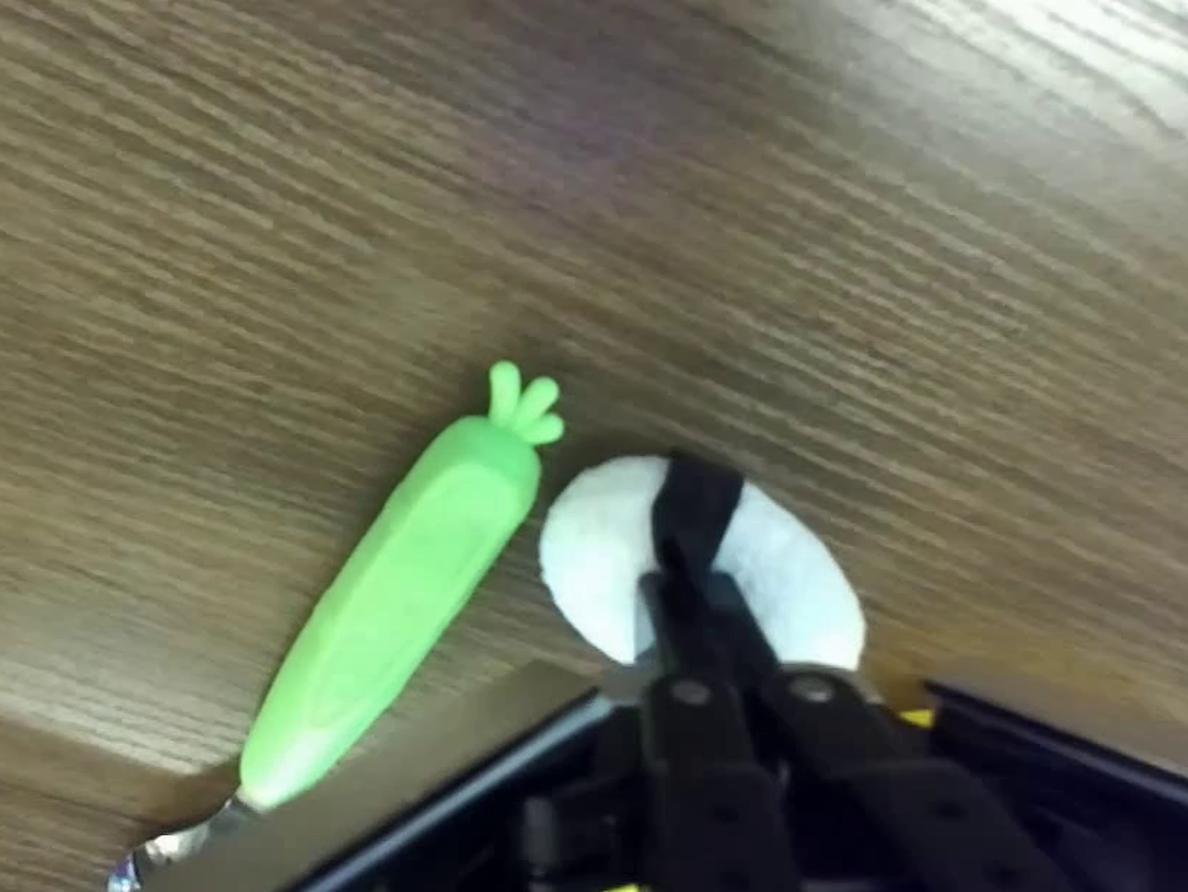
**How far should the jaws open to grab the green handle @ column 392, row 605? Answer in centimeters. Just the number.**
2.1

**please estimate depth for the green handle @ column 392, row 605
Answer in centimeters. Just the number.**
18.5

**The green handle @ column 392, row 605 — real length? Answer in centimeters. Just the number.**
9.6

